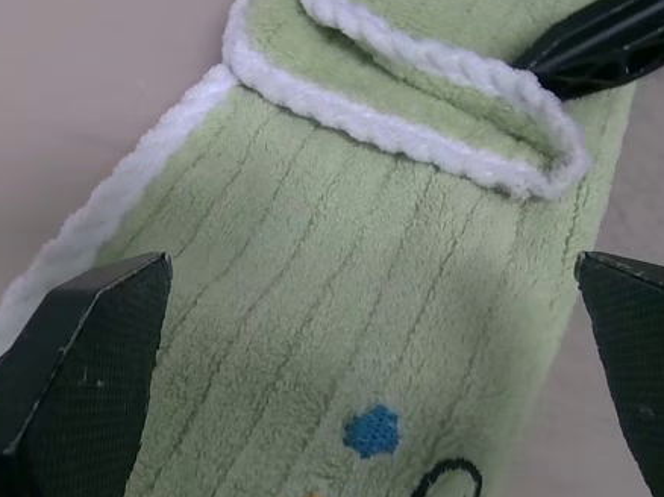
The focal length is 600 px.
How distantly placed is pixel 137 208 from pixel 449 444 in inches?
3.38

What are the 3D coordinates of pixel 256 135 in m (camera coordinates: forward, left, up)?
(0.154, 0.019, 0.030)

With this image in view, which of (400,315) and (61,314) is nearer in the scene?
(61,314)

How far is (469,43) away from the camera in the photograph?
0.167 metres

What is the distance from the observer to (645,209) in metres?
0.170

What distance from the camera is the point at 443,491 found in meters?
0.117

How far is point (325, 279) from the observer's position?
134 mm

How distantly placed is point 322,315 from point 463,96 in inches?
2.79

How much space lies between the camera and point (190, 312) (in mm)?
126

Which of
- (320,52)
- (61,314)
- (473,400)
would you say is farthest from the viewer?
(320,52)

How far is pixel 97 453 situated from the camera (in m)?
0.071

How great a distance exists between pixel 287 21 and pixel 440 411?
0.374 ft

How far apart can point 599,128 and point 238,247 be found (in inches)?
4.30

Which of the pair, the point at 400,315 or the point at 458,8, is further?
the point at 458,8

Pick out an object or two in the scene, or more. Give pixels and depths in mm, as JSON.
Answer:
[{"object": "white edging", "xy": [425, 62], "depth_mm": 155}]

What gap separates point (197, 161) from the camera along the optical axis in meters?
0.148

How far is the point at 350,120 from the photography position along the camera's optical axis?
0.153 m

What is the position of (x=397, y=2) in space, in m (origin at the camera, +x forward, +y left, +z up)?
(0.171, -0.019, 0.072)
